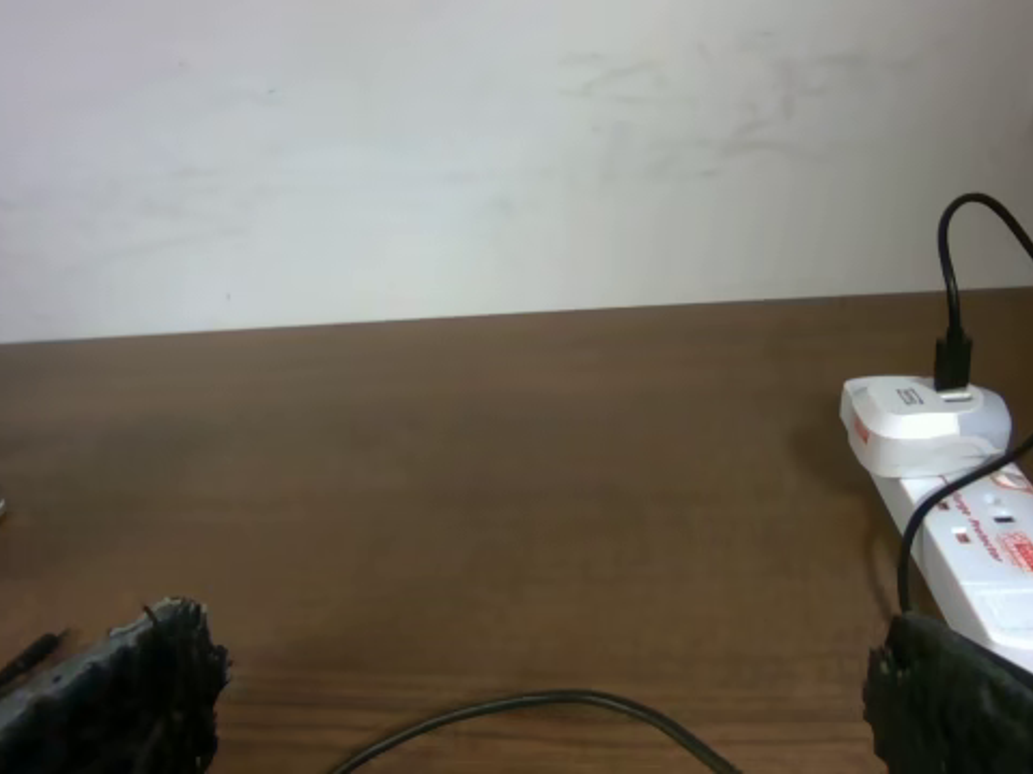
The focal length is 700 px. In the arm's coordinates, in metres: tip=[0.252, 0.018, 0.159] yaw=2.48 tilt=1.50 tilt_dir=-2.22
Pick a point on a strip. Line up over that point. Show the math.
Strip: at (999, 557)
Where the gripper would land: below the image
Gap right in the image ≈ 0.177 m
Gap up in the image ≈ 0.160 m
Image right, in the arm's axes = (cos(yaw), sin(yaw)) = (cos(2.48), sin(2.48)) = (-0.789, 0.614)
Image up, in the arm's axes = (-sin(yaw), cos(yaw)) = (-0.614, -0.789)
Move = gap right * image right + gap up * image up = 0.177 * (-0.789, 0.614) + 0.160 * (-0.614, -0.789) = (-0.238, -0.018) m
New position = tip + move = (0.252, 0.018) + (-0.238, -0.018) = (0.014, 0.000) m
Length of the move = sqrt((-0.238)^2 + (-0.018)^2) = 0.239 m
Already lined up (within 0.02 m)? 0.239 >= 0.02, so no
